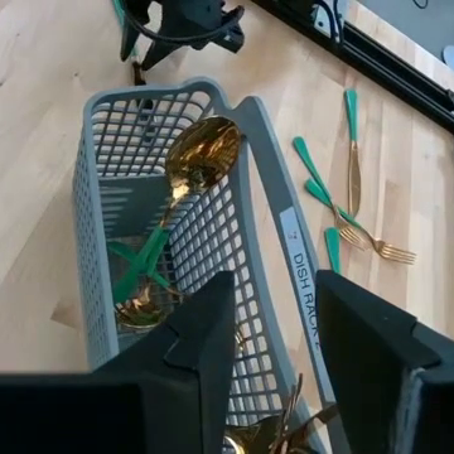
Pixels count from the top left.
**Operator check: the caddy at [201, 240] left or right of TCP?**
Left.

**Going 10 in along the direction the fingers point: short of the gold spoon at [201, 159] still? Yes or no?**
No.

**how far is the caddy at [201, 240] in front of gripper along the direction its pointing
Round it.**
21 cm.

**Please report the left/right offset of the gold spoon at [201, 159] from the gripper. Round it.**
Left: 3 cm.

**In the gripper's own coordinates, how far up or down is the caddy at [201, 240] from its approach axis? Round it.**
Down: 7 cm.

